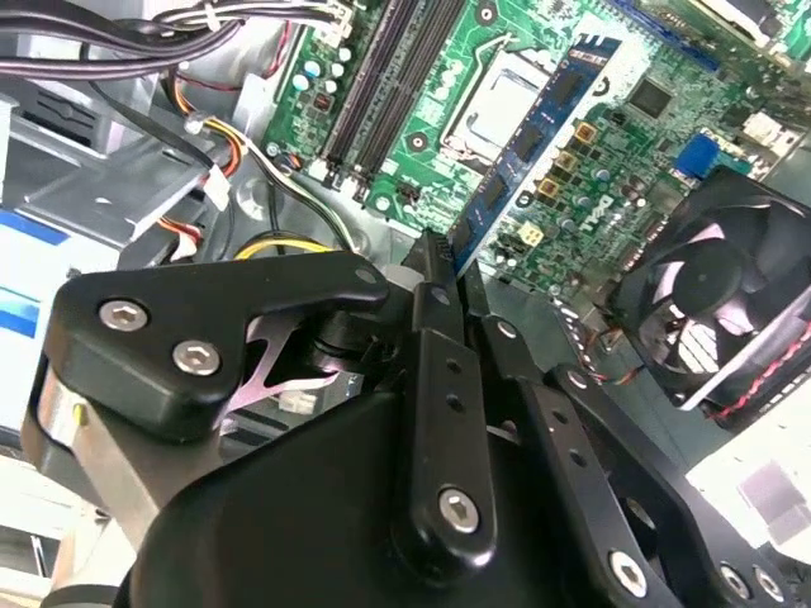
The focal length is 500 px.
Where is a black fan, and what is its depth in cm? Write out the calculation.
Position in the image: (714, 285)
Edge pixels: (656, 378), (792, 201)
Size in pixels = sqrt((792 - 656)**2 + (378 - 201)**2) = 223 px
Actual size ~ 9.2 cm
Distance from the camera = focal length * actual size / size in pixels = 500 * 9.2 / 223 = 20.6 cm
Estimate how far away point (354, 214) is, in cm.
32.5
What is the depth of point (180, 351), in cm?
7.2
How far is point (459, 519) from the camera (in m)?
0.06
